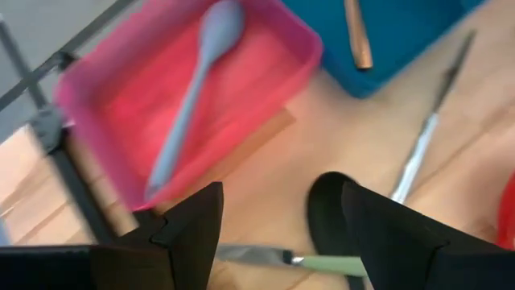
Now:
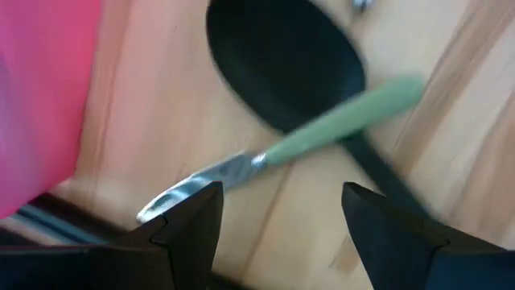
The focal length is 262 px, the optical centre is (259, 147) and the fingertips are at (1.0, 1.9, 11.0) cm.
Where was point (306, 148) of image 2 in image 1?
[325, 268]
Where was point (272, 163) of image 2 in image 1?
[304, 266]
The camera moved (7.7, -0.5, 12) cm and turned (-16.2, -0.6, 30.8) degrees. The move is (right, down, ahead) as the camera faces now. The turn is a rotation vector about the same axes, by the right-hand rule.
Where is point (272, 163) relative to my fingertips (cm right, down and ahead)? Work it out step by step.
Match in image 1: (304, 266)
Lens distortion: small
With the camera's turn undone = (304, 266) rotated by (16.2, 0.6, -30.8) degrees = (336, 151)
Shift in x = 336 - 272 = 64 px
Pixels from centre = 336 - 259 = 77 px
Depth = (focal length · move right - pixels from centre · move ahead) / shift = (262 · 7.7 - 77 · 12) / 64 = (2017.4 - 924) / 64 = 1093.4 / 64 = 17.1 cm
Right of the camera = (x - centre x) · depth / focal length = (272 - 259) · 17.1 / 262 = 0.8 cm
Down from the camera = (y - centre y) · depth / focal length = (163 - 147) · 17.1 / 262 = 1.0 cm
From the fingertips = (right, down, depth) - fingertips = (0.8, 1.0, 17.1) - (1.0, 1.9, 11.0) = (-0.2, -0.9, 6.1) cm
Between the fingers? no
